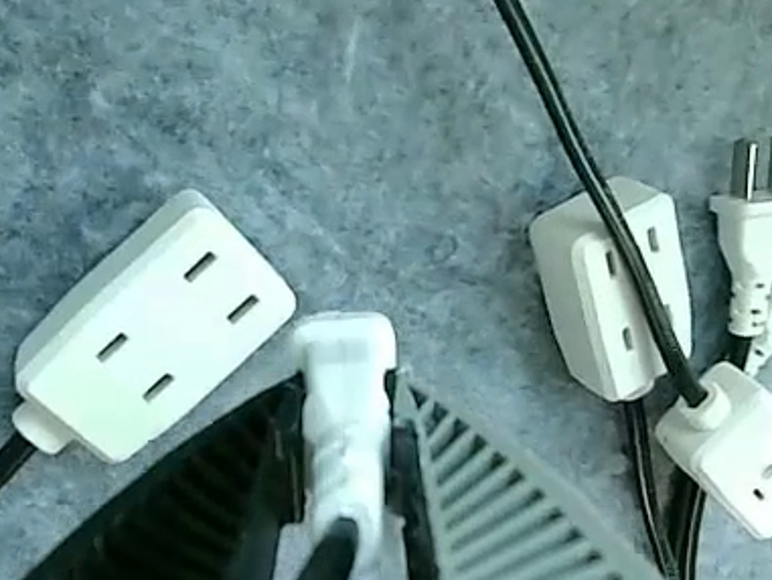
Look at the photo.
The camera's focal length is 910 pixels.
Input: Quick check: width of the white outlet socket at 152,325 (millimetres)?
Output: 34 mm
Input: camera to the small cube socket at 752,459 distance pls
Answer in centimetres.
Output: 24.2 cm
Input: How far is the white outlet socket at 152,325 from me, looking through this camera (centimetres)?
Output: 17.9 cm
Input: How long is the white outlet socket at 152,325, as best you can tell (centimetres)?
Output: 5.9 cm
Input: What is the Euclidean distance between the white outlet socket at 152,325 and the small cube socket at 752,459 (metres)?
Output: 0.161 m
